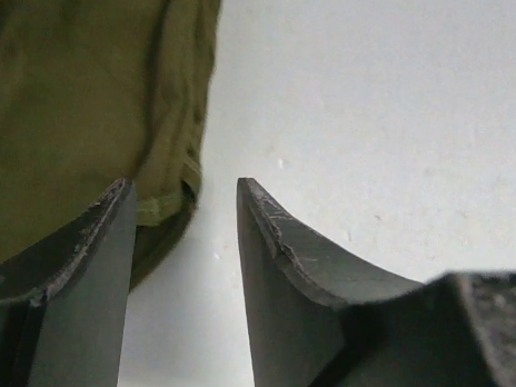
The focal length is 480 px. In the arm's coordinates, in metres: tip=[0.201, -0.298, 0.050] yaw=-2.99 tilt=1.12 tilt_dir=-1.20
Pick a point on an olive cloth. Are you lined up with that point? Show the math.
Olive cloth: at (69, 112)
Going straight down, the gripper lands at: (224, 198)
Gap right in the image ≈ -0.063 m
Gap up in the image ≈ 0.038 m
Image right, in the arm's axes = (cos(yaw), sin(yaw)) = (cos(-2.99), sin(-2.99)) = (-0.989, -0.151)
Image up, in the arm's axes = (-sin(yaw), cos(yaw)) = (0.151, -0.989)
Move = gap right × image right + gap up × image up = -0.063 × (-0.989, -0.151) + 0.038 × (0.151, -0.989) = (0.068, -0.028) m
New position = tip + move = (0.201, -0.298) + (0.068, -0.028) = (0.269, -0.326) m
Distance to move = √(0.068² + (-0.028)²) = 0.074 m
Lined up (within 0.02 m)? 0.074 ≥ 0.02, so no
